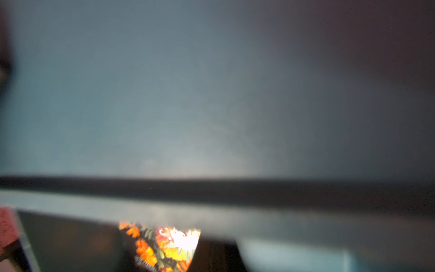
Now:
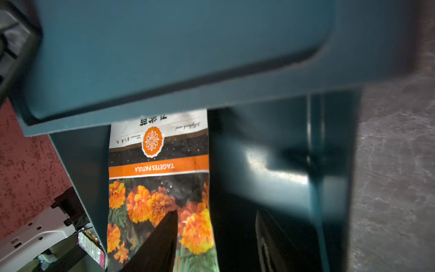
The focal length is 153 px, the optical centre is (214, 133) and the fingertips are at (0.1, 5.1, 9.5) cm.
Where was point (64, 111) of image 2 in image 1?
[30, 176]
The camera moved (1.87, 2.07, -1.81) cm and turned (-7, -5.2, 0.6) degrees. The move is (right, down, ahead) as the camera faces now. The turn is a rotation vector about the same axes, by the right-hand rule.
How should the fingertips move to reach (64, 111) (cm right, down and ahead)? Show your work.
Same point in image 1: (30, 176)
Lens distortion: small
With the camera's turn undone = (30, 176) rotated by (7, 5.2, -0.6) degrees = (65, 155)
Disparity in y = 155 − 111 = 44 px
Pixels from centre = 155 − 133 = 22 px
Depth = (focal length × move down − pixels from centre × move ahead) ÷ disparity = (153 × 2.07 − 22 × (-1.81)) ÷ 44 = (316.71 − (-39.82)) ÷ 44 = 356.53 ÷ 44 = 8.1 cm
Right of the camera = (x − centre x) × depth ÷ focal length = (64 − 214) × 8.1 ÷ 153 = -7.9 cm
Down from the camera = (y − centre y) × depth ÷ focal length = (111 − 133) × 8.1 ÷ 153 = -1.2 cm
From the fingertips = (right, down, depth) − fingertips = (-7.9, -1.2, 8.1) − (0.1, 5.1, 9.5) = (-8.0, -6.3, -1.4) cm
If I closed now, would that point be between the fingertips? no
